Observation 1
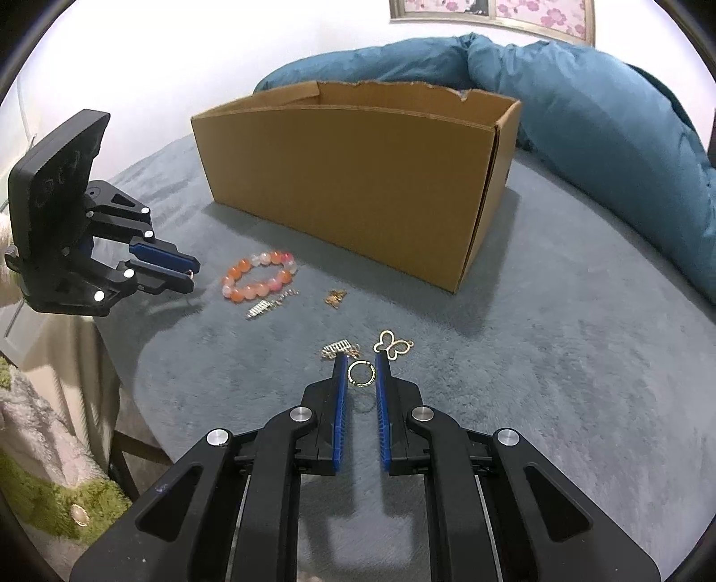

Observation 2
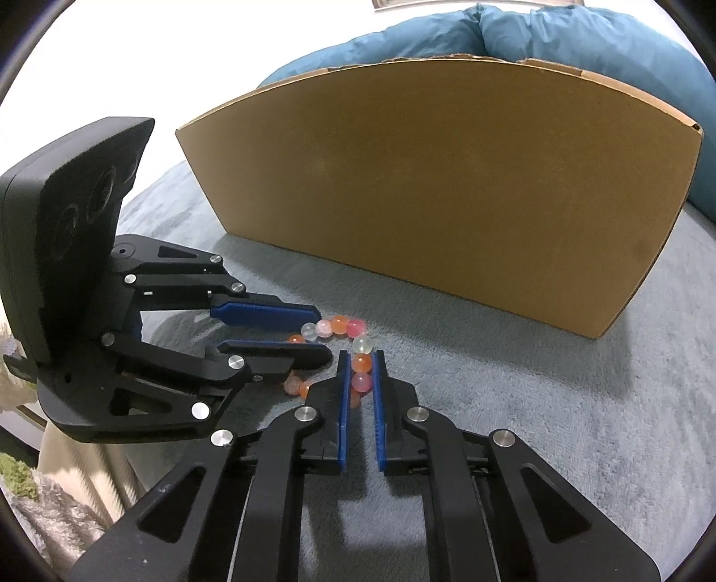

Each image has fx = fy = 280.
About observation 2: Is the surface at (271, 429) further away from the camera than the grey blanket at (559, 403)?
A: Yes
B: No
B
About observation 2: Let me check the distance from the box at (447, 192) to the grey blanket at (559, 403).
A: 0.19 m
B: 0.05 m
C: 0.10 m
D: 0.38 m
C
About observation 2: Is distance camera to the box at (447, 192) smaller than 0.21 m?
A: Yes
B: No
A
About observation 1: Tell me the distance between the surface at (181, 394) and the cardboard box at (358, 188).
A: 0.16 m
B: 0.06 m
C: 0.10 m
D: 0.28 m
A
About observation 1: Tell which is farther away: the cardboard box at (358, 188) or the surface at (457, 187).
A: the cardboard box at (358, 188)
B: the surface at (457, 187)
A
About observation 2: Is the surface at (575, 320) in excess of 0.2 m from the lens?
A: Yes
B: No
B
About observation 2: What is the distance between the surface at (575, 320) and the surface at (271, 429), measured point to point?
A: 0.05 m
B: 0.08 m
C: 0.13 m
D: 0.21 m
C
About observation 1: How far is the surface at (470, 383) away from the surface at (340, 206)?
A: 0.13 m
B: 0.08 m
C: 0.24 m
A
